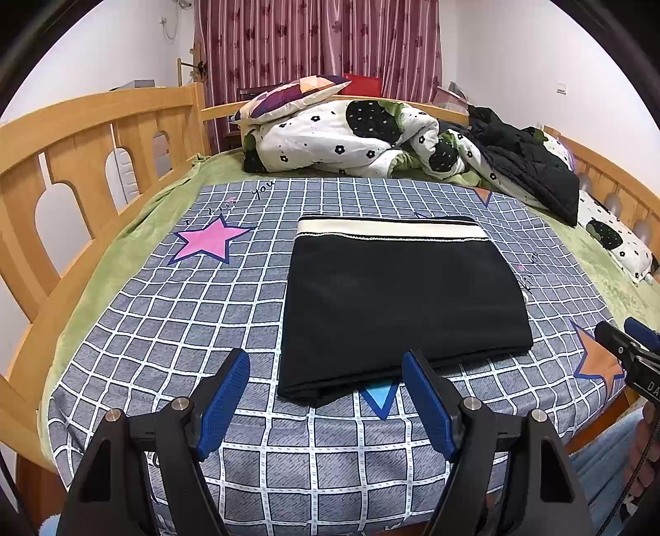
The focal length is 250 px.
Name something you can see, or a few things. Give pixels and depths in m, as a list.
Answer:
- crumpled white flowered quilt (342, 136): 0.612 m
- grey checked sheet (165, 313): 0.307 m
- black pants (396, 305): 0.280 m
- patterned pillow (289, 97): 0.609 m
- black jacket (524, 161): 0.649 m

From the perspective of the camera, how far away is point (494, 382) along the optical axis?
230 millimetres

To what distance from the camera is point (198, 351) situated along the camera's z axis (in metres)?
0.266

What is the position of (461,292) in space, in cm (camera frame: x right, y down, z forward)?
(17.2, 0.8, 29.2)

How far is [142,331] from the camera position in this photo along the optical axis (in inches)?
10.91

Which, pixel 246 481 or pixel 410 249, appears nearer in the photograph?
pixel 246 481

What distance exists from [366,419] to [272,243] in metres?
0.328

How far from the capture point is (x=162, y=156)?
2.269 ft

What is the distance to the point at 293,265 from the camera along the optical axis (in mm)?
347

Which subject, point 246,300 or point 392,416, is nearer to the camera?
point 392,416

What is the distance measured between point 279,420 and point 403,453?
11.4cm

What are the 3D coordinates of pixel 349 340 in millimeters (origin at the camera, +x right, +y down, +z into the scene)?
(23, 54, 246)

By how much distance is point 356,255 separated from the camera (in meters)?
0.347

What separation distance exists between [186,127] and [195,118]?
58mm

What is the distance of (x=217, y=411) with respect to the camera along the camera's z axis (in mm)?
72

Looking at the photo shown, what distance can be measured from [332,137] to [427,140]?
28.4cm

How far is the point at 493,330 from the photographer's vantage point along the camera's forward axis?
0.822 ft

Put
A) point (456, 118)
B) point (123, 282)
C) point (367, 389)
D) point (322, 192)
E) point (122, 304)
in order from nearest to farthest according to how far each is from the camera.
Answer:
1. point (367, 389)
2. point (122, 304)
3. point (123, 282)
4. point (322, 192)
5. point (456, 118)
